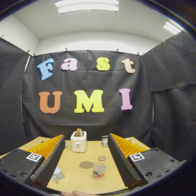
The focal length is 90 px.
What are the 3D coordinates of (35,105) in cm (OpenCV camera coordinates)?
(-80.8, 10.1, 94.4)

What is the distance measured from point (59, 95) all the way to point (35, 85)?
43.2 cm

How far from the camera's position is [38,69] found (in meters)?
1.060

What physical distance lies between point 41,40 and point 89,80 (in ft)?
5.785

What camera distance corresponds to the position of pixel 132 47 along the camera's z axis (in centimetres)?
137.9

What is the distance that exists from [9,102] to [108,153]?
1.266 meters

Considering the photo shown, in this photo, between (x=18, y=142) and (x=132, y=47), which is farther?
(x=132, y=47)

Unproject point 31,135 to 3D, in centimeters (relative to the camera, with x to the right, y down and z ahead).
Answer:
(-88.3, 58.8, 85.3)

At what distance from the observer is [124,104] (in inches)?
41.74

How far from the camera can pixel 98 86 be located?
43.09 inches

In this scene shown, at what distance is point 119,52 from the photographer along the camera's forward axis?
4.156 ft

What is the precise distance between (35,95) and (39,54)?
1000 mm

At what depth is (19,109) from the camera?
0.823 m

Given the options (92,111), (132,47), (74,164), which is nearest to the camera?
(74,164)

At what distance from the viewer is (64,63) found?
111.5cm

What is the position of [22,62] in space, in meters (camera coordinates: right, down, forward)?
(-1.129, -0.665, 0.906)

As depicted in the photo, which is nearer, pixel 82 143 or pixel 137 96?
pixel 82 143

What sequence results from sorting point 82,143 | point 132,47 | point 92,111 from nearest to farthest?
point 82,143 < point 92,111 < point 132,47

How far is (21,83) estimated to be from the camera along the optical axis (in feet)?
3.001

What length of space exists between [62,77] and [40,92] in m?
0.386

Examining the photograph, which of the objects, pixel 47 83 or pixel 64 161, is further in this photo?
pixel 47 83

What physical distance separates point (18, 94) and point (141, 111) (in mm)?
1670

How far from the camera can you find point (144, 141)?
101.4cm
